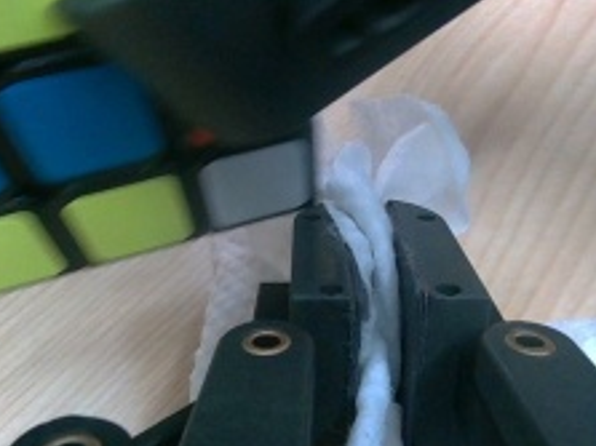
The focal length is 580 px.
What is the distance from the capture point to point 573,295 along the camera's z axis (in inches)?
5.93

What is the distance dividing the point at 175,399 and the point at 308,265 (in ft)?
0.192

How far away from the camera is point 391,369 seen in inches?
3.92

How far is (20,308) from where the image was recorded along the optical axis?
14.9 cm

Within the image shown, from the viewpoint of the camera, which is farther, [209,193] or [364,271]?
[364,271]

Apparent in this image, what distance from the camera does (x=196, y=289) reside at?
0.499 feet

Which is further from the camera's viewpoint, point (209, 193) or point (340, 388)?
point (340, 388)

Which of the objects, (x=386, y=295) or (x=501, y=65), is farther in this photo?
(x=501, y=65)

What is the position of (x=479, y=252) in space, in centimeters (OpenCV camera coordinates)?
(5.0, 0.8, 15.8)

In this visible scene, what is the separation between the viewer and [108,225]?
0.068 metres

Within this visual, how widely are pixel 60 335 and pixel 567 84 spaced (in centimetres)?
17.7

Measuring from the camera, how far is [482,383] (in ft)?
0.267

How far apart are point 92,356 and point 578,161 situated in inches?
5.92

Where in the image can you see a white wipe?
(386,180)

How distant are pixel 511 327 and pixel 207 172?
51mm

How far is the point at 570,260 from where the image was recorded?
0.514 feet

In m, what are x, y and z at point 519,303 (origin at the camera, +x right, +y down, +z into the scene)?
(0.058, 0.021, 0.149)

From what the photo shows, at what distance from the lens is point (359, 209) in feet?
0.362
